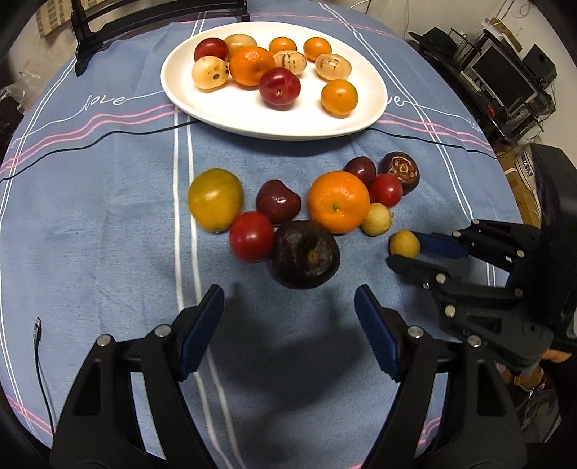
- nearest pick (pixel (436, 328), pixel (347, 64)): pixel (436, 328)
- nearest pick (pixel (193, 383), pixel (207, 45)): pixel (193, 383)
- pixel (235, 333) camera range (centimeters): 13.1
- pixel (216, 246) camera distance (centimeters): 14.8
